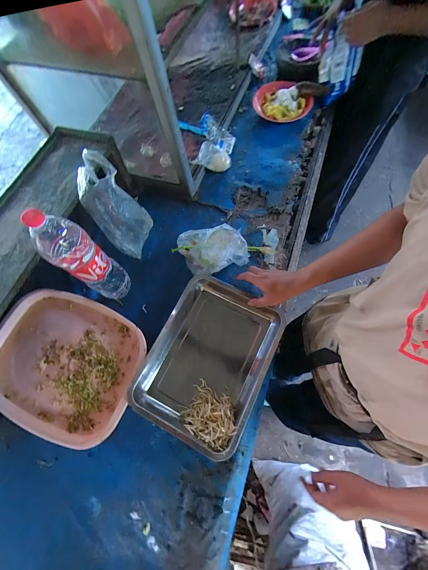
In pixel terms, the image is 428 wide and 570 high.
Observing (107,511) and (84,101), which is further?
(84,101)

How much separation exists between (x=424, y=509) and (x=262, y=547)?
1.031m

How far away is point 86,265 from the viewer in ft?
1.576

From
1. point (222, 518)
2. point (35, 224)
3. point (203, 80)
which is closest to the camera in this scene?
point (35, 224)

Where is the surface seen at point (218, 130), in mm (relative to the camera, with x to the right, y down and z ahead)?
(16, -521, 785)

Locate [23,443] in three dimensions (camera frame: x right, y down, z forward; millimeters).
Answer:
(-435, 363, 534)

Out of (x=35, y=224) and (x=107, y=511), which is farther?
(x=107, y=511)

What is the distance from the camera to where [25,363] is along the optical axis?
588mm

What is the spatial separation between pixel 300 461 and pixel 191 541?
0.894 metres

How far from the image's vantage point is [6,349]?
0.631 metres

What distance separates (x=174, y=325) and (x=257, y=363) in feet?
0.724

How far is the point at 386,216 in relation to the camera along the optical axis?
1.381 feet

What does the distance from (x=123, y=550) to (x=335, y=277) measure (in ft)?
2.248

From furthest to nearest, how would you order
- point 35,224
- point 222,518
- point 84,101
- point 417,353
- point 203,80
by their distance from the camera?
point 203,80
point 84,101
point 222,518
point 35,224
point 417,353

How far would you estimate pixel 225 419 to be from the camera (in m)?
0.499

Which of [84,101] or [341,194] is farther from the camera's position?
[341,194]

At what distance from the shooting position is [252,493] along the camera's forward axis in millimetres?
1110

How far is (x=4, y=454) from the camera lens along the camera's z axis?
0.531 m

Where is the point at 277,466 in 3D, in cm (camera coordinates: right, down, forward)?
(28.7, 82.9, 106.1)

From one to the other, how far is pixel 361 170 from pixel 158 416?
1456mm

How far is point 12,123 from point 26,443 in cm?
258.9

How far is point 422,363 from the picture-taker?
0.249m

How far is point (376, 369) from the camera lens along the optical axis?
1.082 feet
